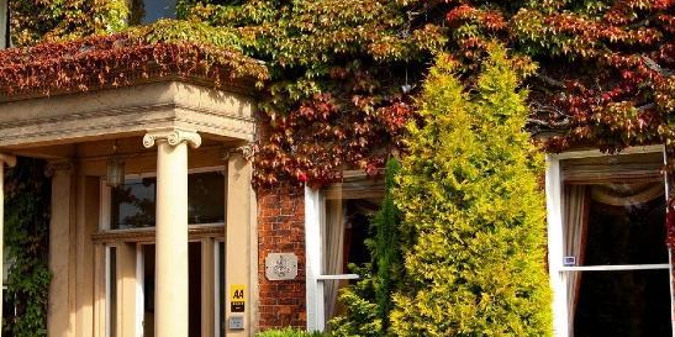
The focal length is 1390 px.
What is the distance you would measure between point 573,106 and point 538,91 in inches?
15.5

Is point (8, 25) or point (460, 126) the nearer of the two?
point (460, 126)

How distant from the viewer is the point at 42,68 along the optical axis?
48.2ft

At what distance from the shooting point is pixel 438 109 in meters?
12.8

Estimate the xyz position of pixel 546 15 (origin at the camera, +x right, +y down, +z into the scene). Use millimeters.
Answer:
(1991, -1467, 13449)

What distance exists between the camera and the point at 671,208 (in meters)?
12.8

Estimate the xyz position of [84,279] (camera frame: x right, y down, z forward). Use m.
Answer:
(-2.98, 1.31, 16.33)

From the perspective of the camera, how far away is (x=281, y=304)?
14.8 m

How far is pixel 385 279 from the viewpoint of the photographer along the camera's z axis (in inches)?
508

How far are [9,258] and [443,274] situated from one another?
6.44 meters

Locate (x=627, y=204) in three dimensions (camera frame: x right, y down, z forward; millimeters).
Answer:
(2722, 333, 13340)

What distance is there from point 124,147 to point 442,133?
15.7 ft

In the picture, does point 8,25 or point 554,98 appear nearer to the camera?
point 554,98

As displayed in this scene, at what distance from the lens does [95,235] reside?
53.8 feet

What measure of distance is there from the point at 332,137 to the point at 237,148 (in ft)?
3.63

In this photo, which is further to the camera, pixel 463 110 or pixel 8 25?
pixel 8 25

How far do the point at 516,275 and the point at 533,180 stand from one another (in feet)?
3.18

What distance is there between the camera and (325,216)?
14894 millimetres

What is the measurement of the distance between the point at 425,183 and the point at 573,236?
176 centimetres

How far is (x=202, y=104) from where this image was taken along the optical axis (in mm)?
14378

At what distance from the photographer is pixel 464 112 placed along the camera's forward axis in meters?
12.7
